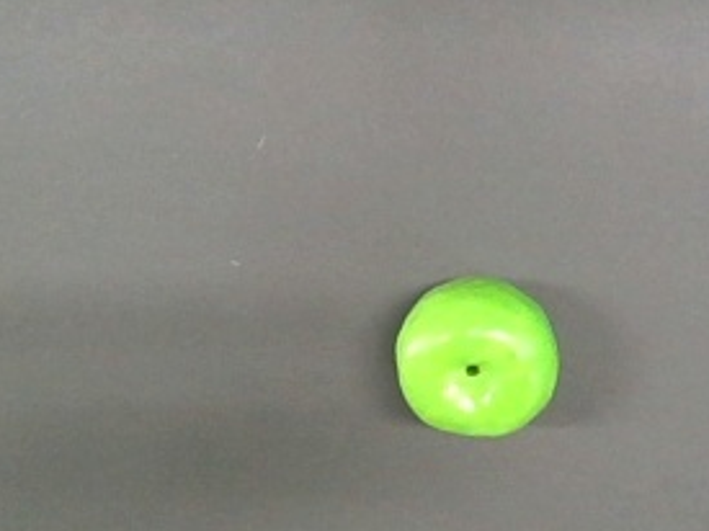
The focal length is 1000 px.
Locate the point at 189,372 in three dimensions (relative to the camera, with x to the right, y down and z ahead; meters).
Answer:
(-0.087, 0.057, 0.554)

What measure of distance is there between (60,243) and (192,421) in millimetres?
118

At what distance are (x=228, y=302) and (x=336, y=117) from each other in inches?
4.52

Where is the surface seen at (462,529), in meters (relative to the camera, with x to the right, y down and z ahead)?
(0.061, 0.145, 0.552)

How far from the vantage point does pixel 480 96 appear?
50.4 centimetres

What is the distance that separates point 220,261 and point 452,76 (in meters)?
0.156

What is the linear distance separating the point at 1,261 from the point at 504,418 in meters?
0.280

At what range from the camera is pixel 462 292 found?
474 millimetres

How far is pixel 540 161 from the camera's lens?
1.661ft

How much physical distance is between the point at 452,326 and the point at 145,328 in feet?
0.587

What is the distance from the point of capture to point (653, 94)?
49.2 cm

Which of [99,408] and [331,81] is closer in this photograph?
[331,81]

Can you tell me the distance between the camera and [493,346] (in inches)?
18.13

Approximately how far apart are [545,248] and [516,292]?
0.046 meters

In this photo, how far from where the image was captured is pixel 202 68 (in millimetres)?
520

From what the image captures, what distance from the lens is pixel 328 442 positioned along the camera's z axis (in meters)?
0.552

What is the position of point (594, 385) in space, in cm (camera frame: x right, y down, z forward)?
(12.9, 6.4, 52.6)

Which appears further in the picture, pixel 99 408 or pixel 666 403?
pixel 99 408

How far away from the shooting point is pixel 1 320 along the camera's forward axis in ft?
1.844

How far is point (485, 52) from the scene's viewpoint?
19.66 inches

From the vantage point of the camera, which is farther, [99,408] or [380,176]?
[99,408]
